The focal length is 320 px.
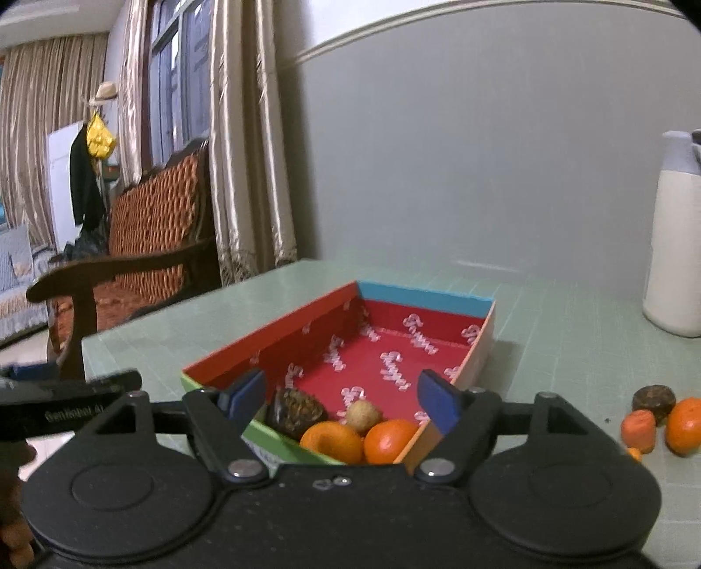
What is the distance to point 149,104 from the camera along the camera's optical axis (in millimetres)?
1548

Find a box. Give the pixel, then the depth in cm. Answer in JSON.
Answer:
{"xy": [272, 335], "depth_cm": 28.9}

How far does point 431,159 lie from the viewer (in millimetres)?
572

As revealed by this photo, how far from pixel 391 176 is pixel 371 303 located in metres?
0.368

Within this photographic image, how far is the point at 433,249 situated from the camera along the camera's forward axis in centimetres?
62.8

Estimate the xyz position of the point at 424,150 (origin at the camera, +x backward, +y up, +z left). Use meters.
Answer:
(-0.574, 0.285, -0.157)

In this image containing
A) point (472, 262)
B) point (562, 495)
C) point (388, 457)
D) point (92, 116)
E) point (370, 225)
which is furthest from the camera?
point (92, 116)

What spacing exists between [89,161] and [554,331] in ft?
8.782

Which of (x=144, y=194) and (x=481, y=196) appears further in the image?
(x=144, y=194)

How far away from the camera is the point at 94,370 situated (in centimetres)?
32.4

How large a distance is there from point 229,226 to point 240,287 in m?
0.256

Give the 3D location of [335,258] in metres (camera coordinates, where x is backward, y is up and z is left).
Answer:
(-0.805, 0.098, 0.020)

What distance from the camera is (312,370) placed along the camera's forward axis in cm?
31.7

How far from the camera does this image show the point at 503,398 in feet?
0.803

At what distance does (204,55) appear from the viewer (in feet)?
4.155

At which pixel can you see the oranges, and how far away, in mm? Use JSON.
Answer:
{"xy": [332, 442], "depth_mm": 176}

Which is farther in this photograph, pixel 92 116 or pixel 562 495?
pixel 92 116

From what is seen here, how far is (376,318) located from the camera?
1.269 ft

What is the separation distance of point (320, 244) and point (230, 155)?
32.3 centimetres
